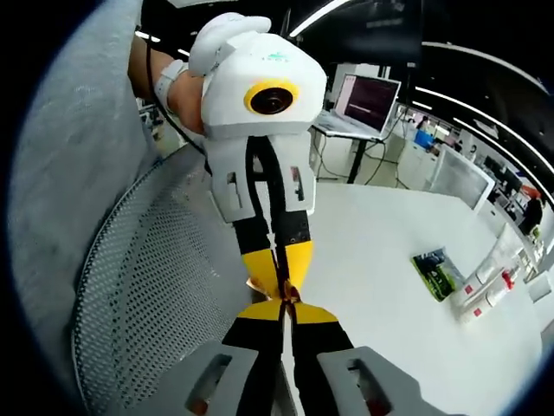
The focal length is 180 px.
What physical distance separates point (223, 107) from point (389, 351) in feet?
0.989

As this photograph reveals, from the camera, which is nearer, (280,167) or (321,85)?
(321,85)

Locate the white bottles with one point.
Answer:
(492, 286)

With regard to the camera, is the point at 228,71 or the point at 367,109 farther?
the point at 367,109

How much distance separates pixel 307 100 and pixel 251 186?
0.069 metres

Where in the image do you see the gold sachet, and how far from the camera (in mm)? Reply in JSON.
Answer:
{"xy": [260, 288], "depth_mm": 124}

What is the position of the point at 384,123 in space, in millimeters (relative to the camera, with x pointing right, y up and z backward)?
(344, 334, -529)

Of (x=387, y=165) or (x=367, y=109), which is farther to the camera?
(x=387, y=165)

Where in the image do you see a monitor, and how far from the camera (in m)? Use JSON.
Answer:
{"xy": [372, 100], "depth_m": 0.549}

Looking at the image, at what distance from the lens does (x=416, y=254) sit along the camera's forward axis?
0.317m

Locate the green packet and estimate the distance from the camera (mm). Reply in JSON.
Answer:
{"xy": [437, 270], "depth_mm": 279}

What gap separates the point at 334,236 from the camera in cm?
32.8

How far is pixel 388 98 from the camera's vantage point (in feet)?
1.588

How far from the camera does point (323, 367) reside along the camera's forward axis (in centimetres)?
4.5

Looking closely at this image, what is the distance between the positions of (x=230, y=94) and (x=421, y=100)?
613.7cm

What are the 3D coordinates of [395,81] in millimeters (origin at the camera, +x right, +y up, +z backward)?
(380, 481, -436)

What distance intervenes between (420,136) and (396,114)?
2.848 meters

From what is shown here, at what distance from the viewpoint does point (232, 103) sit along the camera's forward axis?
0.257 feet

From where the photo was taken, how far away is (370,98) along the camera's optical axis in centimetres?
55.5

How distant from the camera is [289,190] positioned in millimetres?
126

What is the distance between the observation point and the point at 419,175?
2.044 m
